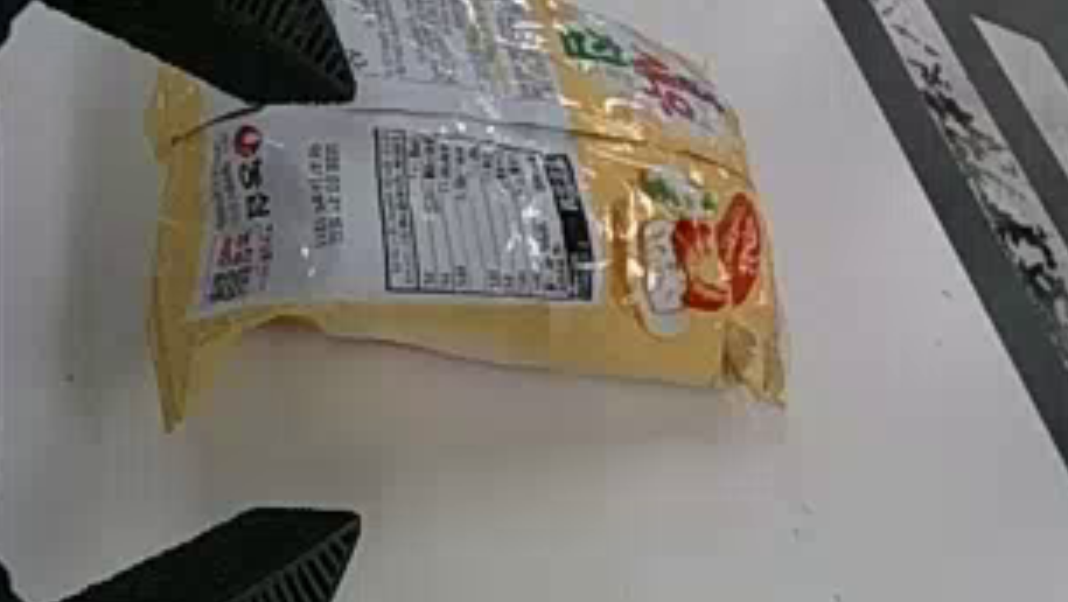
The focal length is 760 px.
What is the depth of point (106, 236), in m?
0.230
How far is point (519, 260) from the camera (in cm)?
22.5
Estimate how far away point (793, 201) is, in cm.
42.8
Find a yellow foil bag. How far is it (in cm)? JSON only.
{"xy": [502, 215], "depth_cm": 23.0}
